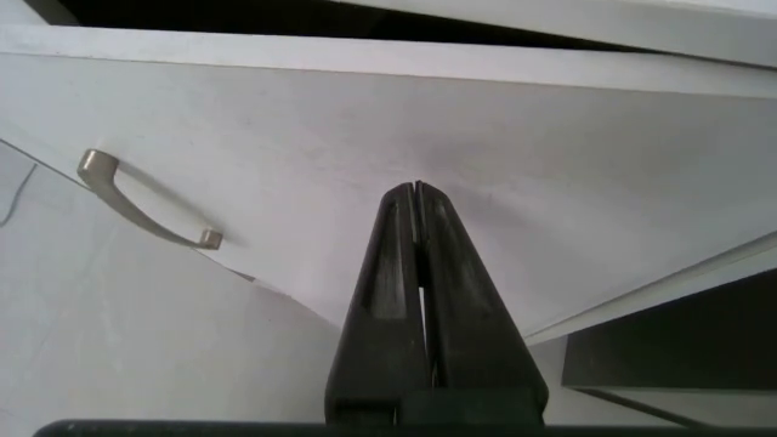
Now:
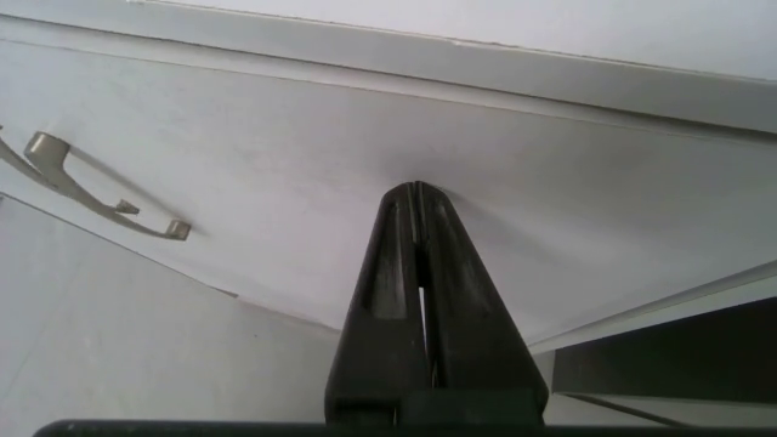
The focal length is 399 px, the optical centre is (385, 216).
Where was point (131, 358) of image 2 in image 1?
[149, 336]
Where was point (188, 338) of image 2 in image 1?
[205, 318]
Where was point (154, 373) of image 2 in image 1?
[171, 351]
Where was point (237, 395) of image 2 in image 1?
[251, 375]
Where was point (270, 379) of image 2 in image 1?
[283, 361]
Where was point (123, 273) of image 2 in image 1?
[142, 254]
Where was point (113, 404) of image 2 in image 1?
[131, 380]
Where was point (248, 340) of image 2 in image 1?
[263, 323]
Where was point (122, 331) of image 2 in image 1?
[140, 310]
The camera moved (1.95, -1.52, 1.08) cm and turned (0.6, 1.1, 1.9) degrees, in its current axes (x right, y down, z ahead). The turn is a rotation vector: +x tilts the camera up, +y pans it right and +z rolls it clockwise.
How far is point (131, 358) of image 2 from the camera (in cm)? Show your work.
In image 1: (149, 336)
Lens distortion: small
Without the rotation = (149, 336) rotated by (-0.6, -1.1, -1.9) degrees = (142, 350)
Shift in x = 142 - 131 = 11 px
Pixels from centre = 142 - 385 = -243 px
Depth = (focal length × move right - pixels from centre × move ahead) / shift = (399 × 1.95 - (-243) × 1.08) / 11 = (778.05 - (-262.44)) / 11 = 1040.49 / 11 = 94.6 cm
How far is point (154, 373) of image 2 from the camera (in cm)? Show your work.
In image 1: (171, 351)
Lens distortion: small
Without the rotation = (171, 351) rotated by (-0.6, -1.1, -1.9) degrees = (165, 364)
Shift in x = 165 - 154 = 11 px
Pixels from centre = 165 - 385 = -220 px
Depth = (focal length × move right - pixels from centre × move ahead) / shift = (399 × 1.95 - (-220) × 1.08) / 11 = (778.05 - (-237.6)) / 11 = 1015.65 / 11 = 92.3 cm
